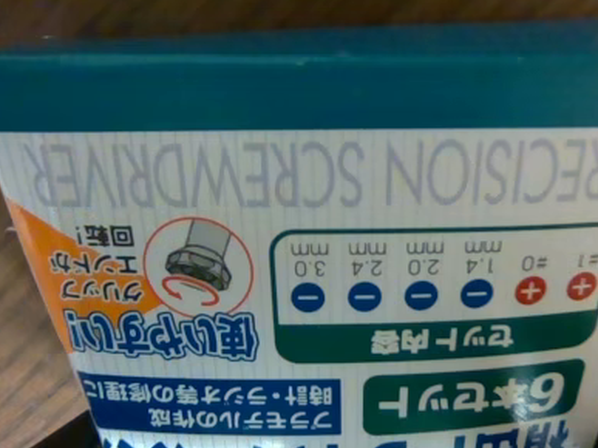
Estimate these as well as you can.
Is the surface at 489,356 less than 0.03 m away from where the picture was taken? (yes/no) no
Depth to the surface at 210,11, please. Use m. About 0.067 m.
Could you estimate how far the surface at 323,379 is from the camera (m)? Its depth is about 0.061 m.
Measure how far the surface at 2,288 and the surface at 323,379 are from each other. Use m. Straight line: 0.061 m.
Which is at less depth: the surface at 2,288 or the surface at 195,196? The surface at 195,196 is closest.
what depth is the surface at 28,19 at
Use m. Looks like 0.069 m.
